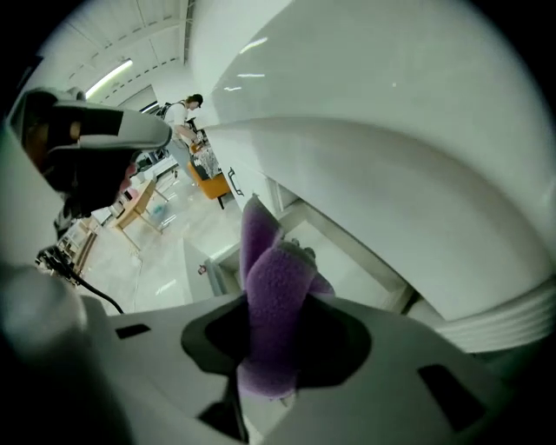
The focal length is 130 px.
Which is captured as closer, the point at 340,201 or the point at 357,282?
the point at 340,201

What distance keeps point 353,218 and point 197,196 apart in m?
1.841

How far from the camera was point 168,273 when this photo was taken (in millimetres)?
903

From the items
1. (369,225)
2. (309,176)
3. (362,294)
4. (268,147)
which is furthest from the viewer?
(362,294)

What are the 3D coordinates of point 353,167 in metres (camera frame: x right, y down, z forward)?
(0.046, -0.035, 0.072)

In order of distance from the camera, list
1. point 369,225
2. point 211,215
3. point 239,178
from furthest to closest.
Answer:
point 211,215, point 239,178, point 369,225

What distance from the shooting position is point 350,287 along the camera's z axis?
19.3cm

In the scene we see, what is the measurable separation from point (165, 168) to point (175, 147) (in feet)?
6.998

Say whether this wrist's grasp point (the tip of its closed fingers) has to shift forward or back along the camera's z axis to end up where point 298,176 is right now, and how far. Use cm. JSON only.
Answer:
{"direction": "forward", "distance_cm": 2.6}

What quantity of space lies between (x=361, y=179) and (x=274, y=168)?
0.404 ft

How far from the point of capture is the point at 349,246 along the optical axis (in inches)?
8.03

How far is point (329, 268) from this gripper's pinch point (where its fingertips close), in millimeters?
153

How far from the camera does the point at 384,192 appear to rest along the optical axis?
0.062m

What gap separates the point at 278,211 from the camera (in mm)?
278

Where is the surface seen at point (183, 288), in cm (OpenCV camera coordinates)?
(-12.2, 8.2, 13.5)

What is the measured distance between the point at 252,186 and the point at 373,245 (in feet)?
0.962

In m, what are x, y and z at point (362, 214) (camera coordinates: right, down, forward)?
(0.060, -0.007, 0.086)

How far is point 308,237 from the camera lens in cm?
27.1

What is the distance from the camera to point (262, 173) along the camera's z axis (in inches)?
8.48

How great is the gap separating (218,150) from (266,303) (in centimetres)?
57.5

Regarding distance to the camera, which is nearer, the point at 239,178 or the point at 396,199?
the point at 396,199

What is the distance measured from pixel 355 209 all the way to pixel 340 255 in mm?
168

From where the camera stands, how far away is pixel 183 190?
1.746 metres

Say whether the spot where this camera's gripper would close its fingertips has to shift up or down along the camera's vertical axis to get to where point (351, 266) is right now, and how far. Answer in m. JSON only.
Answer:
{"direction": "down", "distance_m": 0.024}

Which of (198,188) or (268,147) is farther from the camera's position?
(198,188)

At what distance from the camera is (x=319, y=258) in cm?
23.9

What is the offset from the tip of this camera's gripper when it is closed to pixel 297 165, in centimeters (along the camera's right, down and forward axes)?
(2.4, -11.0, 1.5)
